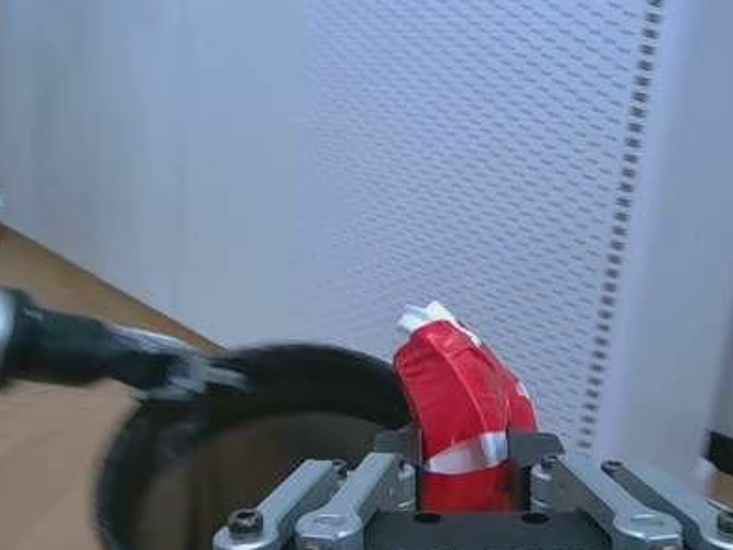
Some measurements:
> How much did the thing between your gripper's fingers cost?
I can't tell its price from this photo.
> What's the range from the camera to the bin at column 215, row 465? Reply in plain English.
I'd estimate 56.4 cm.
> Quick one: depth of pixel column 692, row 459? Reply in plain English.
Roughly 89.2 cm from the viewpoint.
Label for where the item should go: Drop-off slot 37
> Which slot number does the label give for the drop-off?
Slot 37
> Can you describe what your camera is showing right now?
My gripper is holding a crumpled red and white item near a dark, round, open container on a wood-toned surface. A pale panel with rows of small perforations stands behind it. A dark, blurry mechanical-looking part reaches in from the left, over the container's rim.
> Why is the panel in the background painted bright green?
It isn't green; the panel is a pale, whitish-blue color.
